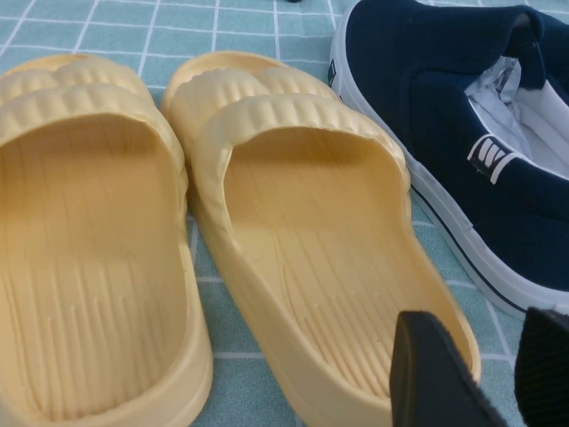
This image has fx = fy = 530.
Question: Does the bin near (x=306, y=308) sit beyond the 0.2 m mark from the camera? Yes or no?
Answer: Not in frame.

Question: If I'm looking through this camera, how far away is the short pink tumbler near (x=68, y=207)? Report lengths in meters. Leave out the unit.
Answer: Not found.

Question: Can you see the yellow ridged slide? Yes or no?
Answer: Yes.

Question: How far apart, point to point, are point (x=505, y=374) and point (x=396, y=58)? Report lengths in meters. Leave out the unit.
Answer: 0.193

